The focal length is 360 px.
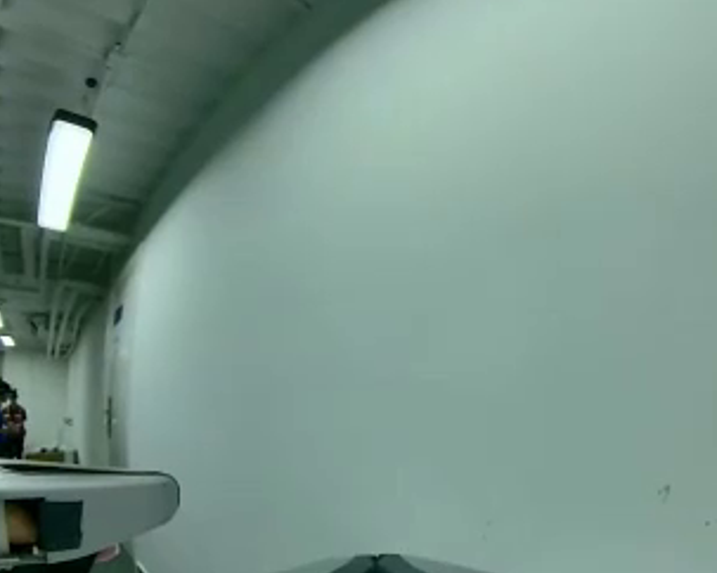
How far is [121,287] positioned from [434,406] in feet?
9.294

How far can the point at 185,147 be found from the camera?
201.3 centimetres

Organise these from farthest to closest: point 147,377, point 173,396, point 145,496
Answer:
1. point 147,377
2. point 173,396
3. point 145,496

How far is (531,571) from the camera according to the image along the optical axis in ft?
1.175

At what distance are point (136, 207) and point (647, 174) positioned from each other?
3.089 metres

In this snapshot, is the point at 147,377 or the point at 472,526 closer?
the point at 472,526

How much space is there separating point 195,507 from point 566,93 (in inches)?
61.87

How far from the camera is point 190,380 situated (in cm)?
126.1

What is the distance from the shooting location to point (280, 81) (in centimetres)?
128.6

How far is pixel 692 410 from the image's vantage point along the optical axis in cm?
30.5

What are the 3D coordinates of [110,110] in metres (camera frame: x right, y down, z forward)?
(-1.316, -1.016, 1.728)

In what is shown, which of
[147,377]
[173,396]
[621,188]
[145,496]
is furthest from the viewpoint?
[147,377]

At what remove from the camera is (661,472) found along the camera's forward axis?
30.4cm

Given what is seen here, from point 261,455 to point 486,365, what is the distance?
65.3 cm

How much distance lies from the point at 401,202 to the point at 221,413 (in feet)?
2.722

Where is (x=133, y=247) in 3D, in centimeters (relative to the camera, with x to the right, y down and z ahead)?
(-166.6, -35.7, 250.8)

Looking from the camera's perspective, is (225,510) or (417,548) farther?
(225,510)

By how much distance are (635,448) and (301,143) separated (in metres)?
1.056

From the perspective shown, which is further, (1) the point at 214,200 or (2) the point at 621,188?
(1) the point at 214,200

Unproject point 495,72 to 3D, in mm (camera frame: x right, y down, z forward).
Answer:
(248, -416, 637)

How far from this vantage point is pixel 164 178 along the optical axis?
222.7 cm

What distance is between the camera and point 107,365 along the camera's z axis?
2636 mm

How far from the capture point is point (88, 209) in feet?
8.118
